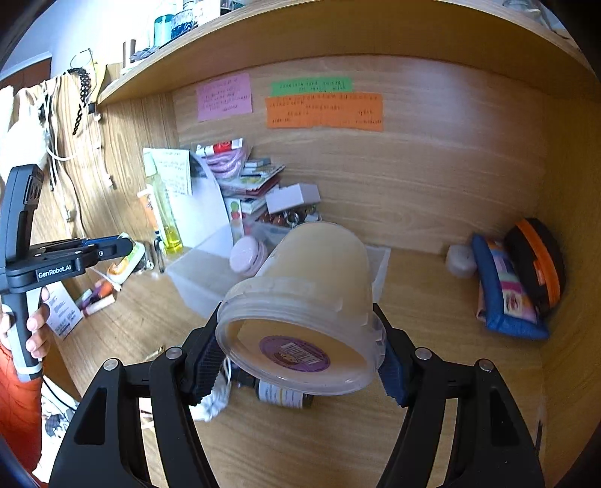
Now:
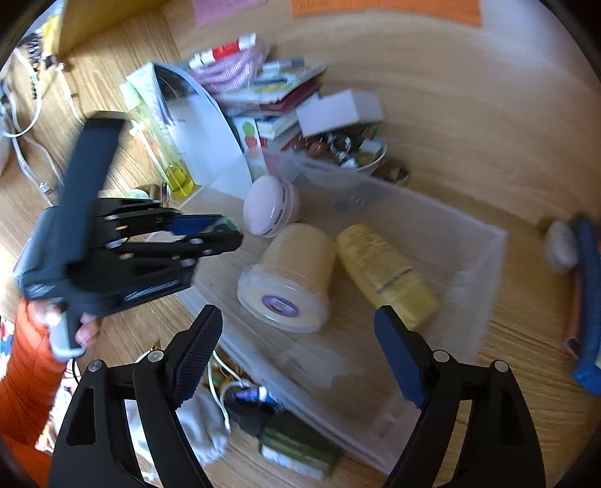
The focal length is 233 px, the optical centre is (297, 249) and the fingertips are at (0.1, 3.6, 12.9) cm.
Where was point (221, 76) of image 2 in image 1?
[219, 167]
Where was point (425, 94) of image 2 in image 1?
[348, 180]
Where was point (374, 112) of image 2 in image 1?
[314, 197]
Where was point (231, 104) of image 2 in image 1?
[225, 188]
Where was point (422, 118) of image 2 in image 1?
[345, 196]
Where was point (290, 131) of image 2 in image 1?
[261, 209]
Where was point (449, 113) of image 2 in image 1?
[362, 191]
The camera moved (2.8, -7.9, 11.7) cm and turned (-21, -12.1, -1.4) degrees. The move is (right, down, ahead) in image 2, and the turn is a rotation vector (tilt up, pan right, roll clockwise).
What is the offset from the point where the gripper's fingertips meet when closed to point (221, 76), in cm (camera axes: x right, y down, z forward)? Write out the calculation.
In image 1: (219, 167)
Lens distortion: too large to triangulate
Depth ≈ 19.5 cm
Right of the camera ≈ -8.4 cm
Down from the camera ≈ -19.3 cm
From the fingertips = (right, down, depth) − fingertips = (-8.4, -19.3, 19.5) − (0.1, 3.6, 12.9) = (-8.5, -22.9, 6.6) cm
Is that point where the fingertips would close? no
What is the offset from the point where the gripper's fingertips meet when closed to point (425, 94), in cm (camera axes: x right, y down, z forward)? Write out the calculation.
In image 1: (348, 180)
Lens distortion: too large to triangulate
Depth ≈ 18.0 cm
Right of the camera ≈ 13.9 cm
Down from the camera ≈ -16.8 cm
From the fingertips = (right, down, depth) − fingertips = (13.9, -16.8, 18.0) − (0.1, 3.6, 12.9) = (13.8, -20.4, 5.1) cm
Is that point where the fingertips would close? no
